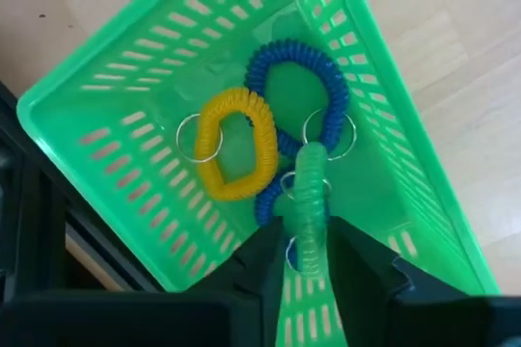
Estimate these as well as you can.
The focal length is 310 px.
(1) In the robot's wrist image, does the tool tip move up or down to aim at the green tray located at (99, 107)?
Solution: Up.
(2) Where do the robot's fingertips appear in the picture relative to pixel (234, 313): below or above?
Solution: Above.
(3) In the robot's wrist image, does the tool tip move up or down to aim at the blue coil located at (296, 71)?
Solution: Up.
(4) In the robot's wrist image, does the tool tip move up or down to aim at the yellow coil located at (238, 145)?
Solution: Up.
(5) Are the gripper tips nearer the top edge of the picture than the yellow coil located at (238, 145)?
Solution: No.
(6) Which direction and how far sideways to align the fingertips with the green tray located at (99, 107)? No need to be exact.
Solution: Left: 8cm.
